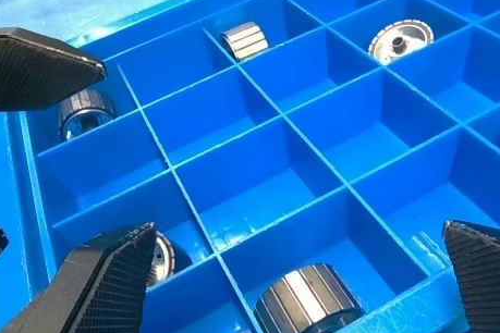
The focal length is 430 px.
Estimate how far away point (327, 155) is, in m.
0.23
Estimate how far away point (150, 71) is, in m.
0.26
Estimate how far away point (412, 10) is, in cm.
25.4
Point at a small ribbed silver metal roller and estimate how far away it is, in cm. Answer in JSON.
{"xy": [307, 304], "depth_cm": 14.5}
